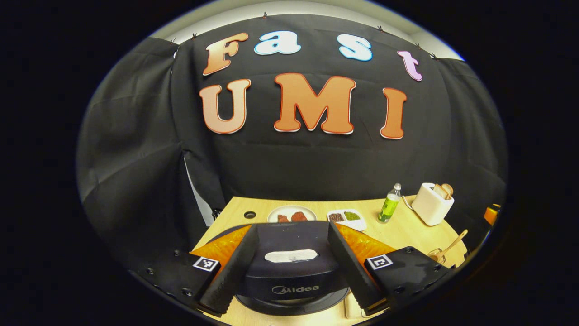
(1) What's the camera depth reading for pixel (177, 221) (centimeters)? Roughly is fine.
Solution: 66
(2) How far into the scene is pixel (244, 138), counting from the camera (centimeters)? Roughly is fine.
Solution: 70
(3) How much distance separates the camera from the green bottle at (390, 209) (centimeters)? Roughly is fine.
Solution: 47
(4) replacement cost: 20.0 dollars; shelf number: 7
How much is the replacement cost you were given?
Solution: The replacement cost is 20.0 dollars.
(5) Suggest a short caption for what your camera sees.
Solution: A gripper at a dark Midea appliance on a wooden table, beneath a 'Fast UMI' sign.
(6) Tell me if pixel (390, 230) is beyond 30 centimetres from the camera. Return a boolean.
Solution: True
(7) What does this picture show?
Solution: It shows a fisheye view of a gripper with a dark appliance between its jaws, at a wooden table with food and a bottle in front of a black backdrop with big letters.
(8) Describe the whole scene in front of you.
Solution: My gripper's two jaws are on either side of a dark Midea appliance at a light wooden table, which also holds plates of food, a green bottle and a white container. Behind the table hangs a black cloth backdrop with large colourful letters spelling 'Fast UMI'. The view is a round fisheye image with dark corners.
